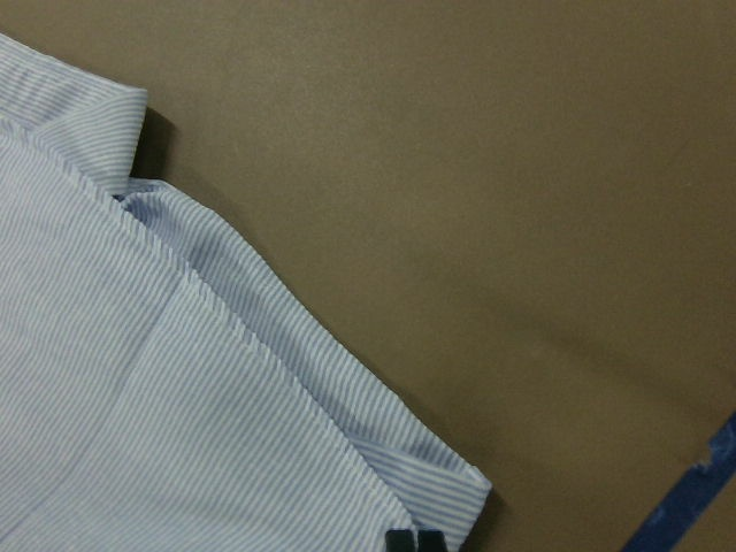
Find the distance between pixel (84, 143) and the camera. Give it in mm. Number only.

230

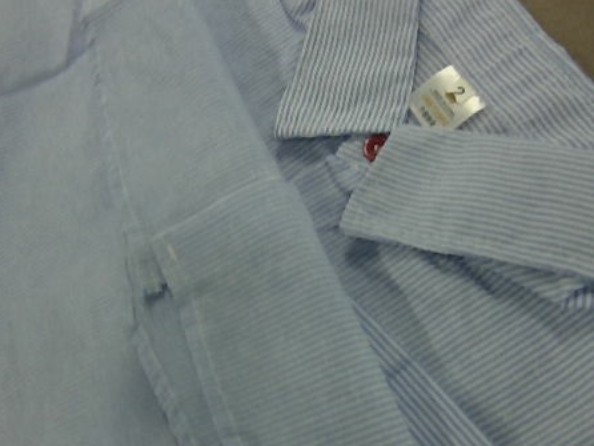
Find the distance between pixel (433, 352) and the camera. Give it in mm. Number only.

215

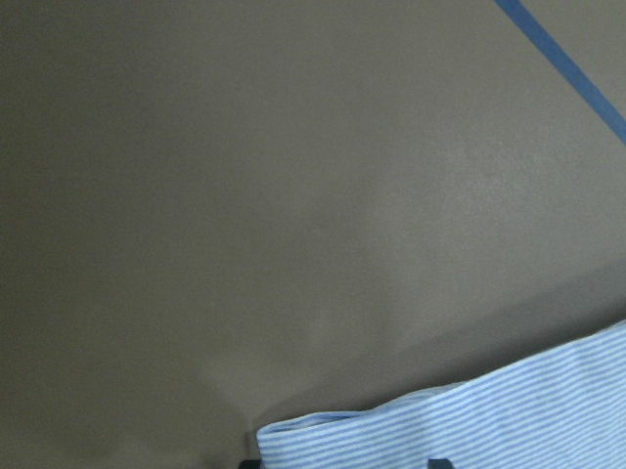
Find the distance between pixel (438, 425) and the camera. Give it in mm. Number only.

171

